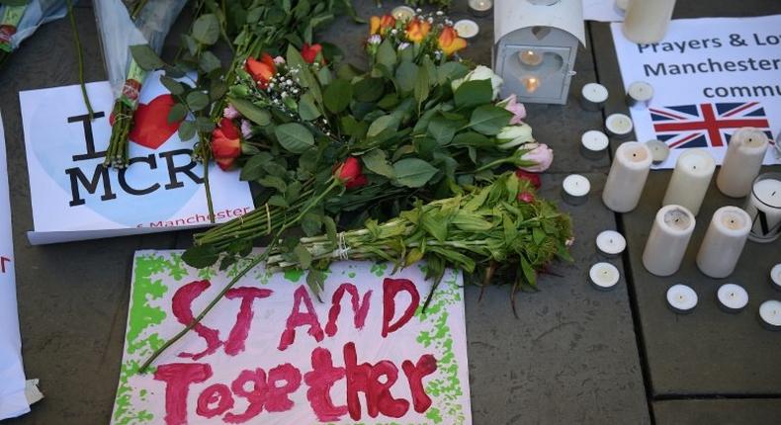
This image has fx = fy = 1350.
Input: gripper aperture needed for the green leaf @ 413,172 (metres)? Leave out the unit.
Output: 0.03
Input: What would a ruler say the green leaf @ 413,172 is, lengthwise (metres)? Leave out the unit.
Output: 0.05
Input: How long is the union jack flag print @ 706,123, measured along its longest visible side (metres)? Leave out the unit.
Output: 0.15
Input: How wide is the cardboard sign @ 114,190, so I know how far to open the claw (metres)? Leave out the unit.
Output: 0.30
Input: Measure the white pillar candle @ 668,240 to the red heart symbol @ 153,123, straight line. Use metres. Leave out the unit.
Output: 0.68
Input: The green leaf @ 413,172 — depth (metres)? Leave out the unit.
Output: 1.61
